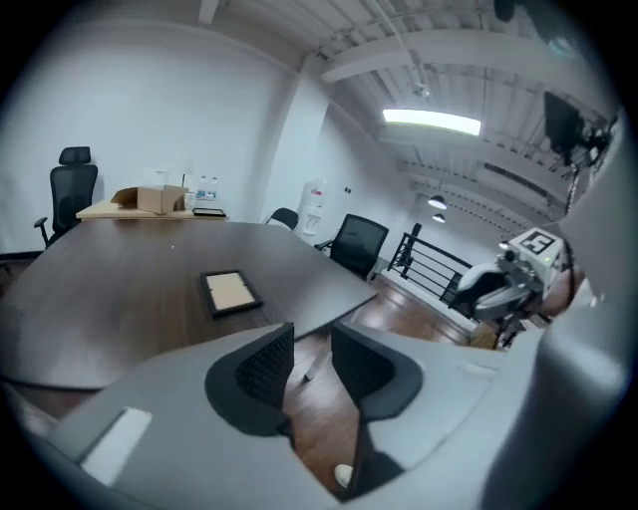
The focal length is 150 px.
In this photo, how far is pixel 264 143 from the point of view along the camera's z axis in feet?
4.662

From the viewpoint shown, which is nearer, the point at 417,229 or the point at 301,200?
the point at 301,200

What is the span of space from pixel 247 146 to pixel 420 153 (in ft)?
11.504

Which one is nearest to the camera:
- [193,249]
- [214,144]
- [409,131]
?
[193,249]

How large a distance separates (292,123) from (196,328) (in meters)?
1.911

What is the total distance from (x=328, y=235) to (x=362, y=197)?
3.728 feet

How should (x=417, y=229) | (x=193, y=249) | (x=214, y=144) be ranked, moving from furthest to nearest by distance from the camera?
(x=417, y=229) > (x=214, y=144) > (x=193, y=249)

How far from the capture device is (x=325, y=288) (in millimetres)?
425

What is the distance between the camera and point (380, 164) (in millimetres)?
2910

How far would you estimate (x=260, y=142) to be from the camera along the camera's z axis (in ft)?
4.558

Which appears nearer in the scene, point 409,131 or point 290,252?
point 290,252

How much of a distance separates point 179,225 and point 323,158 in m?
2.123

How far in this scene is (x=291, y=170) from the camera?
1.623 metres

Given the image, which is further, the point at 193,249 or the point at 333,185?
the point at 333,185

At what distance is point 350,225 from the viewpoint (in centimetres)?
139.2

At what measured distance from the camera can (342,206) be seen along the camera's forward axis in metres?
2.803

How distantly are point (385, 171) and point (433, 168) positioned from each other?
135.8cm

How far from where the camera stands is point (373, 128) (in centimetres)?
218.5

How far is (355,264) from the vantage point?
1.302m

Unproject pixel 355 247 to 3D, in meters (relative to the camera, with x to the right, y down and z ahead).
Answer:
(0.337, -0.055, 1.333)

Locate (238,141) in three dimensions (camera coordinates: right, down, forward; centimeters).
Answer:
(-81.9, -115.8, 124.2)

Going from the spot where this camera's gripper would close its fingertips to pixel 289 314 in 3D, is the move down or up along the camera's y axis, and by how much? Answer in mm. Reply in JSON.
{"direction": "down", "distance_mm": 70}

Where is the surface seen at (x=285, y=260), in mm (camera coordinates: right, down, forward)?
(-113, 24, 518)

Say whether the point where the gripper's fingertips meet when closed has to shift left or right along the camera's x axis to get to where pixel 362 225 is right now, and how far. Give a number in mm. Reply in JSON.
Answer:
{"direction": "right", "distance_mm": 402}

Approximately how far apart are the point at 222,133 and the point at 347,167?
1977mm

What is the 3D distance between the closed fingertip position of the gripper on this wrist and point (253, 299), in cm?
23.2

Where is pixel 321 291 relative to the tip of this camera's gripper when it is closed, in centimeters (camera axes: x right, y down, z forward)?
(0.2, 5.0, 29.5)
